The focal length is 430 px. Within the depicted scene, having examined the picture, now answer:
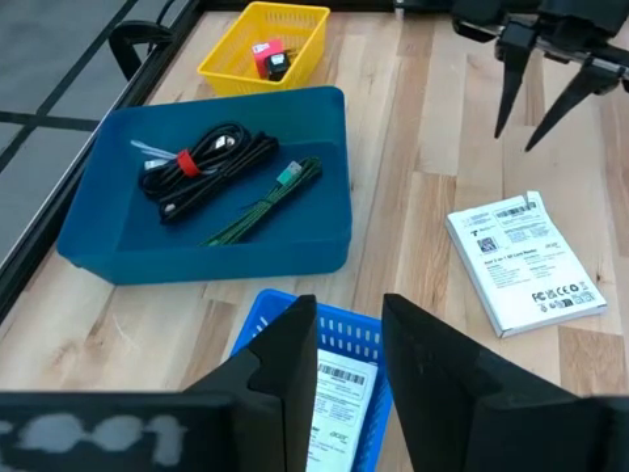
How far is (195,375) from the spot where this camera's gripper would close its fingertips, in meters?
0.283

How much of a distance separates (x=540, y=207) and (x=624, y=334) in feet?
0.401

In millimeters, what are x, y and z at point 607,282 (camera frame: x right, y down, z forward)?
(246, 39, 352)

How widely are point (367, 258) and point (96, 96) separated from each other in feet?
7.127

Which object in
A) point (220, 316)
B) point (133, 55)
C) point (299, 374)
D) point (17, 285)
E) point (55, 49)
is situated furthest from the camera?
point (55, 49)

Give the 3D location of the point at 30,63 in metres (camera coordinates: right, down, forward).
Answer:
(-1.588, -0.964, 2.363)

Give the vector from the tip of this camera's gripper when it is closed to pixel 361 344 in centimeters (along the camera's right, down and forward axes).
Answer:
(2.4, 6.0, 20.4)

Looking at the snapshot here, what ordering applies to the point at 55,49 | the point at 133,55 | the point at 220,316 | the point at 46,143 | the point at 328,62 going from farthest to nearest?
the point at 55,49
the point at 46,143
the point at 133,55
the point at 328,62
the point at 220,316

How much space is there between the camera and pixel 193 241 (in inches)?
16.85

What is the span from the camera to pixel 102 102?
206.8cm

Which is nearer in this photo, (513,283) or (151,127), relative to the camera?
(513,283)

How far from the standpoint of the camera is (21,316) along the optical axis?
404 mm

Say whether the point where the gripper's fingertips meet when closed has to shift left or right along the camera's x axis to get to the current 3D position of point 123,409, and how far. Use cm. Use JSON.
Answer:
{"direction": "left", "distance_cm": 2.6}

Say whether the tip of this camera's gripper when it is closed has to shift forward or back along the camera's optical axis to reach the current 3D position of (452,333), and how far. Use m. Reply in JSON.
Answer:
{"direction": "back", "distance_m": 0.029}

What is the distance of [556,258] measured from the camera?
352mm

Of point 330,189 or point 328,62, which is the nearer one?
point 330,189

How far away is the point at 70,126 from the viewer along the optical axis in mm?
1989

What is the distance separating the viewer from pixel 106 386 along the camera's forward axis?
1.167 feet

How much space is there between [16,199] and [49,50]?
46.19 inches

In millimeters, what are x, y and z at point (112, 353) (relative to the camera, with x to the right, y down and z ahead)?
(-179, 104, 372)

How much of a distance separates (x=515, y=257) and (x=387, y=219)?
12.0 centimetres

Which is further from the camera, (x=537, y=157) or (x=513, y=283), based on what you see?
(x=537, y=157)

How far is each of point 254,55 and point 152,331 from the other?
13.78 inches

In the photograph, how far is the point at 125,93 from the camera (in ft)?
1.815

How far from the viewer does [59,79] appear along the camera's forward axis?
7.352 ft

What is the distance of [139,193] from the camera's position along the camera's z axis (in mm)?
474

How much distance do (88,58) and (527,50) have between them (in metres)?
2.569
